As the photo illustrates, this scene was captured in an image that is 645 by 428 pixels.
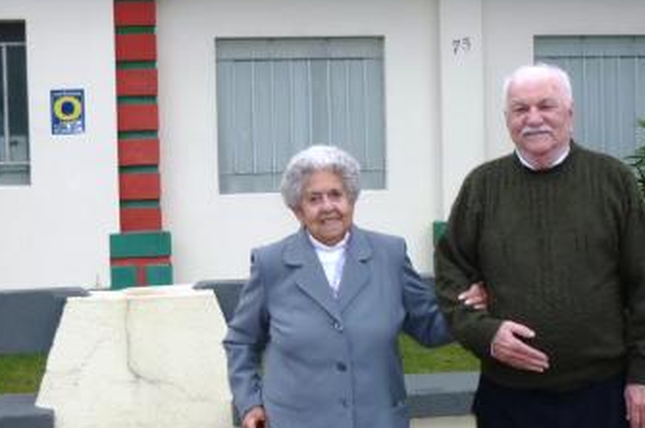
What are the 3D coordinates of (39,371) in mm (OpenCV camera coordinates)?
(-1951, 1082, 8788)

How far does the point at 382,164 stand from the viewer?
11970mm

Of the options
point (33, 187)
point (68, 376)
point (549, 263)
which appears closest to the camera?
point (549, 263)

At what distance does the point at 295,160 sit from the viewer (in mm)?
3524

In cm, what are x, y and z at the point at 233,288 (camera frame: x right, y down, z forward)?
(-34, 28, 486)

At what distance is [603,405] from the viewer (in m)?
3.47

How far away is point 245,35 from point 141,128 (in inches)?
51.4

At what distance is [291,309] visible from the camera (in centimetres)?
353

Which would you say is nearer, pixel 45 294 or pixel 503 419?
pixel 503 419

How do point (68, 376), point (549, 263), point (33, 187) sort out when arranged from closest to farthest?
point (549, 263), point (68, 376), point (33, 187)

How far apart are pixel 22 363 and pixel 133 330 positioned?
4841 millimetres

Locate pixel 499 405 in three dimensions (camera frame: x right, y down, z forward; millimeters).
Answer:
(489, 530, 3572)

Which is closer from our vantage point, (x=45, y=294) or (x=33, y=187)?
(x=45, y=294)

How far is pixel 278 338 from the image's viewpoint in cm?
352

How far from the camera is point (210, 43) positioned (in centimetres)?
1152

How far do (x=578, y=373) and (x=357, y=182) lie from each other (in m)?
0.79

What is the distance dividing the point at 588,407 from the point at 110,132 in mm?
8060

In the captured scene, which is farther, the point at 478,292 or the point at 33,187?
the point at 33,187

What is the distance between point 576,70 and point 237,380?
30.5ft

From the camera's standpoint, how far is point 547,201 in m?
3.47

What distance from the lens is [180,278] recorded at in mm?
11599

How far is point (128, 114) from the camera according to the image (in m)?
11.1

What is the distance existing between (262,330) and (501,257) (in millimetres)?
710
